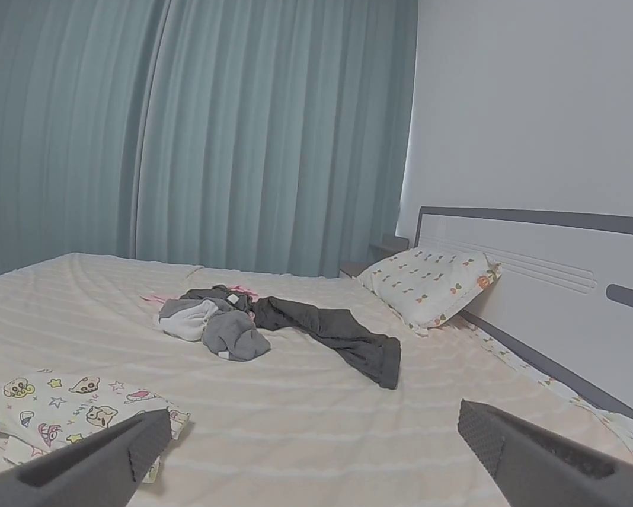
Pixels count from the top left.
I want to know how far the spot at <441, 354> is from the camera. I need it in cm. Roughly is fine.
Approximately 81 centimetres.
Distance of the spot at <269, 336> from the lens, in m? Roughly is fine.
0.82 metres.
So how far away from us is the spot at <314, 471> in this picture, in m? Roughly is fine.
Estimated at 0.38 metres.
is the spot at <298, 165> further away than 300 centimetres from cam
no
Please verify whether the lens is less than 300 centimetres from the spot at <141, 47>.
yes
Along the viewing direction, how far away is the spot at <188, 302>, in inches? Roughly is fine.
I'd say 30 inches.
